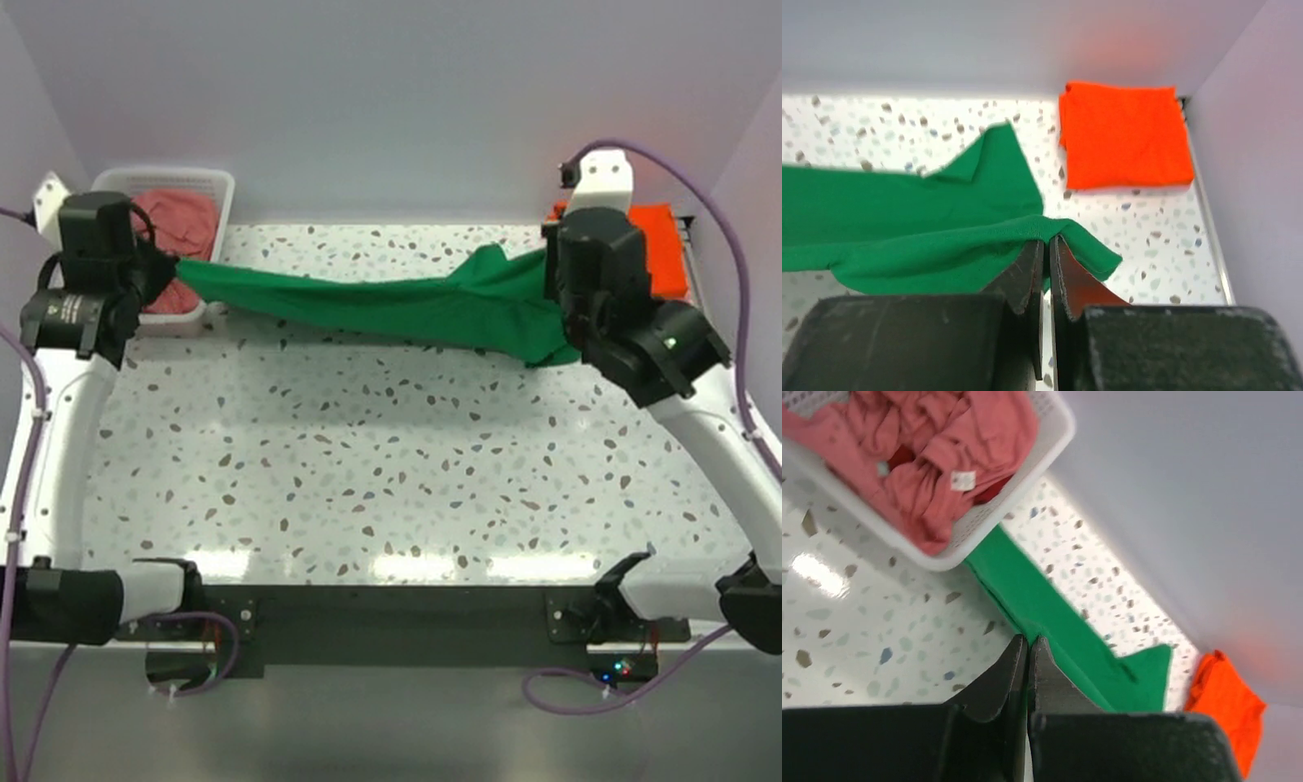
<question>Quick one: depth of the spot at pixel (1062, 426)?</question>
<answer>0.486 m</answer>
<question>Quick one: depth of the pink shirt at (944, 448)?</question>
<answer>0.385 m</answer>
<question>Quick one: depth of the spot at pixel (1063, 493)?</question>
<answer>0.607 m</answer>
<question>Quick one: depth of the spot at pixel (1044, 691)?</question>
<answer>0.082 m</answer>
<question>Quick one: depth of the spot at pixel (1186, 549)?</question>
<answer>0.588 m</answer>
